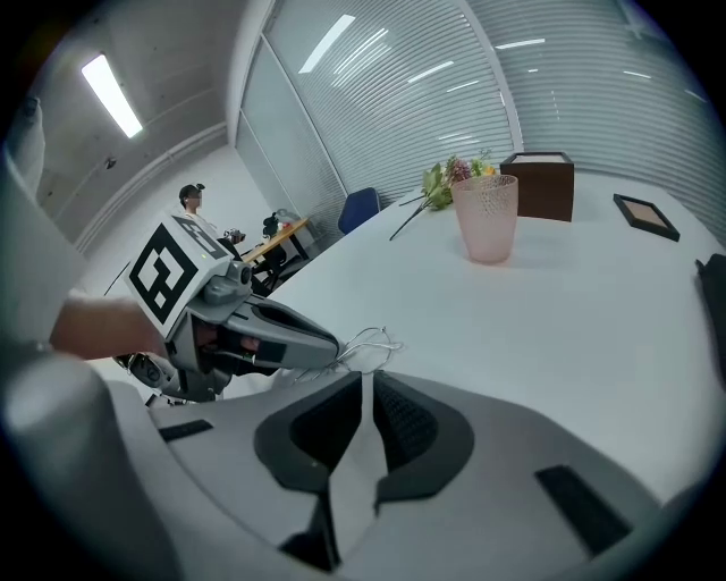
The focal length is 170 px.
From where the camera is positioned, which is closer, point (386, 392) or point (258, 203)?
point (386, 392)

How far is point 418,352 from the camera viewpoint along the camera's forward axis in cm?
15.2

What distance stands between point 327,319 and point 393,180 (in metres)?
0.921

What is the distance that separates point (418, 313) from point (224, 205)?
343.2 cm

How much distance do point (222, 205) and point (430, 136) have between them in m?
3.169

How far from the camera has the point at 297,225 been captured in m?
1.614

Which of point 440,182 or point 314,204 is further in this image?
point 314,204

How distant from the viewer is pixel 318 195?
1.462 meters

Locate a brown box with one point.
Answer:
(542, 185)

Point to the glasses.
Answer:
(371,339)

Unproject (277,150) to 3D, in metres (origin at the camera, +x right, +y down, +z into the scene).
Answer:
(-0.931, -1.415, 1.338)

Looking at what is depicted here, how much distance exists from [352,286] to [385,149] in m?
0.871

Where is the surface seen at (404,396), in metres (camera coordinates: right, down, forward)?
(0.017, 0.052, 0.074)

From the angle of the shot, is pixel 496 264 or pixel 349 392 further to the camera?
pixel 496 264

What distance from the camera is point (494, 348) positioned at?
0.397 ft

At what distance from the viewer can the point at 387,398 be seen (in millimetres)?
87

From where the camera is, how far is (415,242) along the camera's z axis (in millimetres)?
317

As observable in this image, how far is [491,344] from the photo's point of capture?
12.5 centimetres

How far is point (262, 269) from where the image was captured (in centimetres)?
221.4
